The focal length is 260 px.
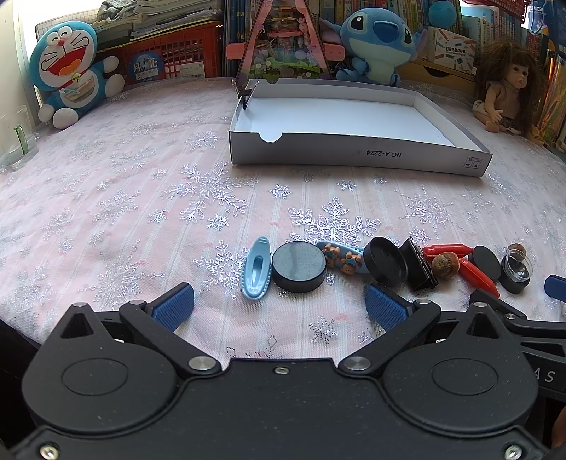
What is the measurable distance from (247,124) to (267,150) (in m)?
0.093

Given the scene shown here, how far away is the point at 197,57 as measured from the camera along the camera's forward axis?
48.4 centimetres

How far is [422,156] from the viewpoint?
9.47 inches

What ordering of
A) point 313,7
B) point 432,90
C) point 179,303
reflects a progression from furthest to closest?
point 432,90 → point 313,7 → point 179,303

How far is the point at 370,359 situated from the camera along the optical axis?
0.199 ft

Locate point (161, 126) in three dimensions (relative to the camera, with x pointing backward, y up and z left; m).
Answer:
(-0.328, 0.137, 0.170)

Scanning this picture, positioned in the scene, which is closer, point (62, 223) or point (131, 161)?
point (62, 223)

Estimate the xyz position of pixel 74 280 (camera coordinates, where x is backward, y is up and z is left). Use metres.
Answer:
(-0.149, -0.043, 0.155)

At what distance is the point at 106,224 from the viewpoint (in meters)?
0.190

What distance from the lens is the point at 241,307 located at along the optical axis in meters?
0.145

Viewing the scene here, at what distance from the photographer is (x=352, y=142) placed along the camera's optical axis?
0.757ft

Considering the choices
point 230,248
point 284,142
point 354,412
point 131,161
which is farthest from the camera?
point 131,161

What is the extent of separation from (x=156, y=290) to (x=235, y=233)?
6.9 cm

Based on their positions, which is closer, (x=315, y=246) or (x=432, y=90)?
(x=315, y=246)

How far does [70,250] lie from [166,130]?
0.692ft

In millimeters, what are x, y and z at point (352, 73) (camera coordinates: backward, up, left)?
(-415, 274, -131)

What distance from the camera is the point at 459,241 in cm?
18.3

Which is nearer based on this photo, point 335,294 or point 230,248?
point 335,294

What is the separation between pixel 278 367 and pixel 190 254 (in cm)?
12.9

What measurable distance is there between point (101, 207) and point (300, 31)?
1.413 feet

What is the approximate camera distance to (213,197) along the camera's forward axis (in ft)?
0.711

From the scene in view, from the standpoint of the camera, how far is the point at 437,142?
0.310 meters

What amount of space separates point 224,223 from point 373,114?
301 mm
